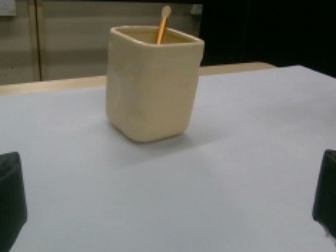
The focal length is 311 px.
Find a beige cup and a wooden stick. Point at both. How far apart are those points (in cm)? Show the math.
Beige cup: pixel (153, 85), depth ≈ 30.4 cm
Wooden stick: pixel (163, 22), depth ≈ 36.0 cm
Gap in the image plane ≈ 8.5 cm
Depth gap = 36.0 - 30.4 = 5.6 cm
Total distance = sqrt(gap in the image plane^2 + depth gap^2) = sqrt(8.5^2 + 5.6^2) = 10.2 cm
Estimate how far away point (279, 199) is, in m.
0.283
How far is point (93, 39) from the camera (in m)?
1.587
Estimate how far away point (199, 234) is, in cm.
23.8
